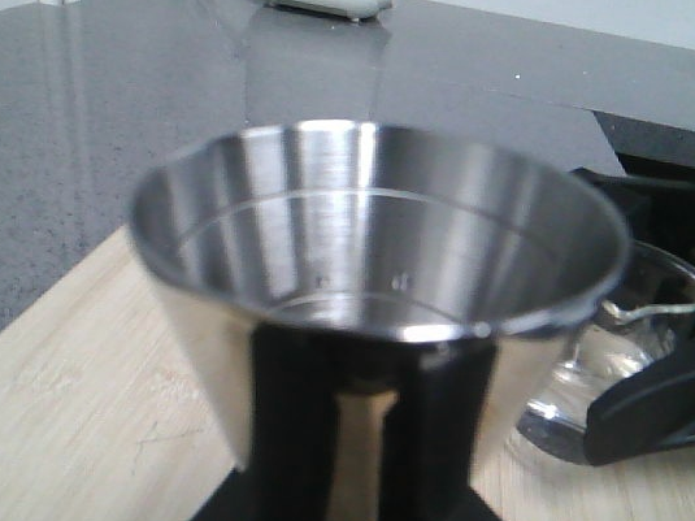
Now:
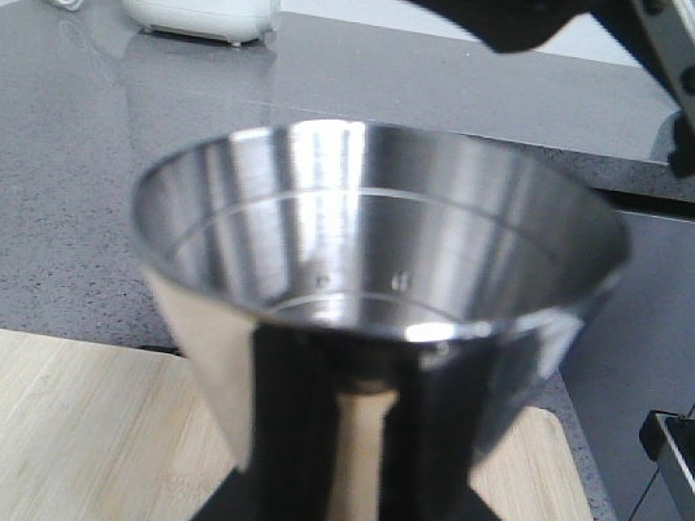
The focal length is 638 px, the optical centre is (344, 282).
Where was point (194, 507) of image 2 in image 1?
hidden
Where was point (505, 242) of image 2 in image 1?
moved
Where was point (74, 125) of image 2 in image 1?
[207, 83]
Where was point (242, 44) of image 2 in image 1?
[361, 20]
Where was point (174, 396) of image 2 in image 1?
hidden
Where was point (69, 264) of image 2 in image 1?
hidden
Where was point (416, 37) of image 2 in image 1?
[529, 23]
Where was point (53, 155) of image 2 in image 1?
[190, 107]
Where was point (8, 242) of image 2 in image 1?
hidden
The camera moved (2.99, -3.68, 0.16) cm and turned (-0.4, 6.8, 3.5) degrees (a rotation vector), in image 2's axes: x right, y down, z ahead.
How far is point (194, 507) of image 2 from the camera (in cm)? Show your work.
In image 1: hidden, so can't triangulate
Estimated depth ≈ 22.4 cm
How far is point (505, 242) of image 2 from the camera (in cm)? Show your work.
In image 1: it moved, so can't triangulate
Estimated depth ≈ 11.4 cm
